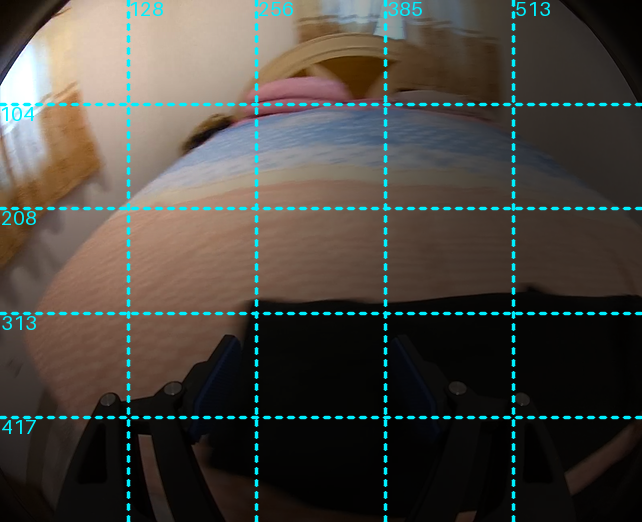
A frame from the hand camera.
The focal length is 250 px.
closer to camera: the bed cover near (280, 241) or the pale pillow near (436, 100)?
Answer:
bed cover
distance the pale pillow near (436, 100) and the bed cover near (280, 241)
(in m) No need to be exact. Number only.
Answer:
1.50
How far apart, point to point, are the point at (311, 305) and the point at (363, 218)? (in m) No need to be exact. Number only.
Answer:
0.16
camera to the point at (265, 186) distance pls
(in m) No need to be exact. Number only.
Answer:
0.39
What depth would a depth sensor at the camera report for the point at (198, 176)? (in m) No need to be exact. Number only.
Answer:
0.52
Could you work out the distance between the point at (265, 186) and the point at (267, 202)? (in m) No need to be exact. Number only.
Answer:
0.06
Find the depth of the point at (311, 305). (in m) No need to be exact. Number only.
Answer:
0.18
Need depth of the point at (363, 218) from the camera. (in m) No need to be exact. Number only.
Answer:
0.29
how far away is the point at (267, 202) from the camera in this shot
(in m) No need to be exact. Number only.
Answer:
0.35
